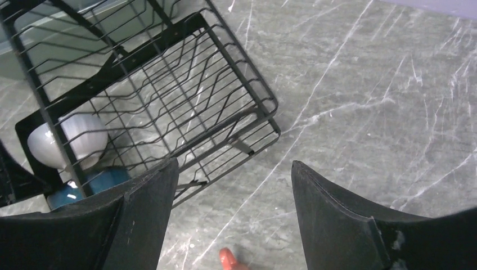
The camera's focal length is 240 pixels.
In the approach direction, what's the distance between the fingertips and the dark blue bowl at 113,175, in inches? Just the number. 4.8
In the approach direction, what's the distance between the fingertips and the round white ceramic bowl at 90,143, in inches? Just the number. 6.6
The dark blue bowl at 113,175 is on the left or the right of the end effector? left
